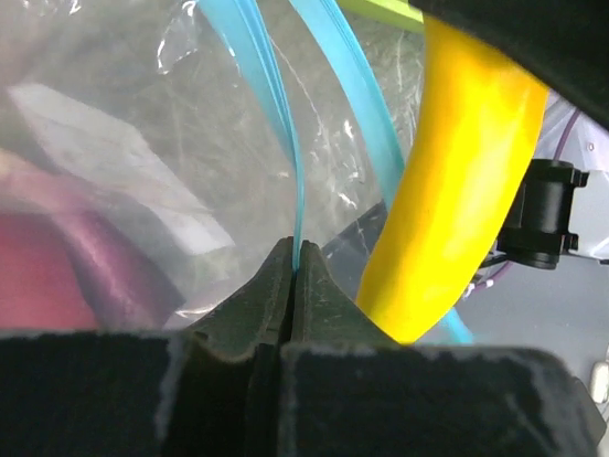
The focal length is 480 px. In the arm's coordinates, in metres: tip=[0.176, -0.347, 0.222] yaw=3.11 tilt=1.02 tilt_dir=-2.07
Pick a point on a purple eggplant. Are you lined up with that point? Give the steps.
Purple eggplant: at (42, 269)
Spot straight below the gripper: (127, 213)
Error right in the image ≈ -0.051 m
Error up in the image ≈ -0.031 m
Image right, in the arm's axes = (cos(yaw), sin(yaw)) = (cos(3.11), sin(3.11)) = (-1.000, 0.032)
Image up, in the arm's axes = (-sin(yaw), cos(yaw)) = (-0.032, -1.000)
Move = error right * image right + error up * image up = -0.051 * (-1.000, 0.032) + (-0.031) * (-0.032, -1.000) = (0.052, 0.029) m
New position = tip + move = (0.176, -0.347) + (0.052, 0.029) = (0.228, -0.318) m
Length of the move = sqrt(0.052^2 + 0.029^2) = 0.060 m
Lined up (within 0.02 m)? 0.060 >= 0.02, so no
